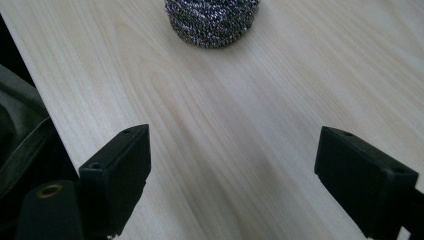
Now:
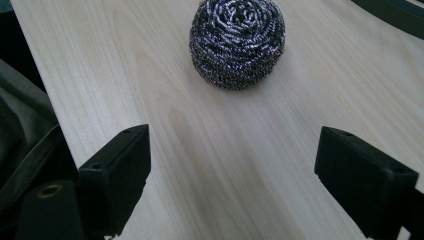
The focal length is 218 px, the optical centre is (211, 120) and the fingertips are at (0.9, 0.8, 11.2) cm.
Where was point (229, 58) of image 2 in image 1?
[202, 7]
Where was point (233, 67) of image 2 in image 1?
[208, 17]
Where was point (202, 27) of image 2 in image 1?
out of view
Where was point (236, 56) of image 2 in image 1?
[209, 4]
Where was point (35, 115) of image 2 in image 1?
[25, 109]
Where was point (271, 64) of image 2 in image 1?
[247, 13]
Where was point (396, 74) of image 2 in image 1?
[378, 22]
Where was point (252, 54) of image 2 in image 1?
[226, 1]
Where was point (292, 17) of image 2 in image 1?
out of view
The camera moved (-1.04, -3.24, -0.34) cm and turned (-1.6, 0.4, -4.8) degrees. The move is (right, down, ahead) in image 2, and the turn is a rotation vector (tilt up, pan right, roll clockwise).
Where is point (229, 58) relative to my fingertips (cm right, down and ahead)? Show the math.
In image 1: (202, 7)
Lens distortion: small
Without the rotation = (202, 7) rotated by (1.6, -0.4, 4.8) degrees = (210, -1)
Shift in y = -1 - 58 = -59 px
Pixels from centre = -1 - 120 = -121 px
Depth = (focal length × move down - pixels from centre × move ahead) / shift = (218 × (-3.24) - (-121) × (-0.34)) / (-59) = (-706.32 - 41.14) / (-59) = -747.46 / (-59) = 12.7 cm
Right of the camera = (x - centre x) × depth / focal length = (229 - 211) × 12.7 / 218 = 1.0 cm
Down from the camera = (y - centre y) × depth / focal length = (58 - 120) × 12.7 / 218 = -3.6 cm
From the fingertips = (right, down, depth) - fingertips = (1.0, -3.6, 12.7) - (0.9, 0.8, 11.2) = (0.1, -4.4, 1.5) cm
Between the fingers? no
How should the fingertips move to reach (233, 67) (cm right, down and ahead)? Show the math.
In image 1: (208, 17)
Lens distortion: small
Without the rotation = (208, 17) rotated by (1.6, -0.4, 4.8) degrees = (215, 10)
Shift in y = 10 - 67 = -57 px
Pixels from centre = 10 - 120 = -110 px
Depth = (focal length × move down - pixels from centre × move ahead) / shift = (218 × (-3.24) - (-110) × (-0.34)) / (-57) = (-706.32 - 37.4) / (-57) = -743.72 / (-57) = 13.0 cm
Right of the camera = (x - centre x) × depth / focal length = (233 - 211) × 13.0 / 218 = 1.3 cm
Down from the camera = (y - centre y) × depth / focal length = (67 - 120) × 13.0 / 218 = -3.2 cm
From the fingertips = (right, down, depth) - fingertips = (1.3, -3.2, 13.0) - (0.9, 0.8, 11.2) = (0.4, -4.0, 1.8) cm
Between the fingers? no
